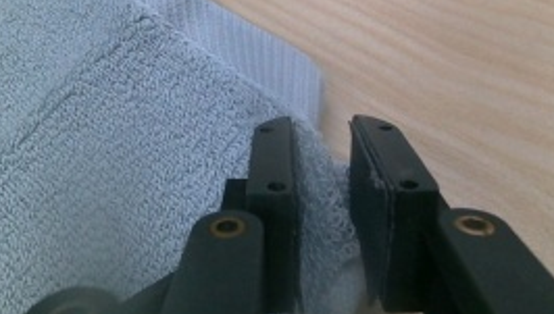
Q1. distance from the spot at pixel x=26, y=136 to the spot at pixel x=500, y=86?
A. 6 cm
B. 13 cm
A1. B

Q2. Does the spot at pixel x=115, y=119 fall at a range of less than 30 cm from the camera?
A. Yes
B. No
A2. A

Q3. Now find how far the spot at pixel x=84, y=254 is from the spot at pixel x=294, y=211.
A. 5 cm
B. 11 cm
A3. A

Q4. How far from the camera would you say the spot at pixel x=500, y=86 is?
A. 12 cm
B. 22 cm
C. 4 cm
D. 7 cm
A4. A

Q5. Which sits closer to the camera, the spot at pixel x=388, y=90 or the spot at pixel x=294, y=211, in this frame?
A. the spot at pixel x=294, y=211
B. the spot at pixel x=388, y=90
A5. A

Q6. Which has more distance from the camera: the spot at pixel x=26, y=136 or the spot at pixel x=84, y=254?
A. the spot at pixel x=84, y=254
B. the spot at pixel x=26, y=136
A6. B

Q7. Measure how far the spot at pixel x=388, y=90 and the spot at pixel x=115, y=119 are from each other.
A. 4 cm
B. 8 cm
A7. B

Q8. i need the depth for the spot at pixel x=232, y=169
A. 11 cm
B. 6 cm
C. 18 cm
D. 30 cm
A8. A

